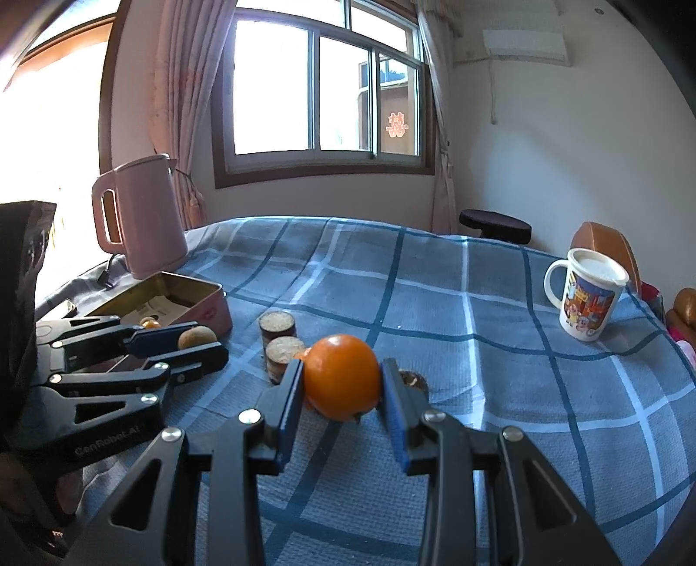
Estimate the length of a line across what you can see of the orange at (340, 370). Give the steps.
Real size ≈ 3.9 cm
Endpoints: (336, 334), (347, 420)
Size in the image = sqrt((347 - 336)^2 + (420 - 334)^2) = 87 px
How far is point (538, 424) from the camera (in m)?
0.153
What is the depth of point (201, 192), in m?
1.032
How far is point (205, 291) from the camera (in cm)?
28.7
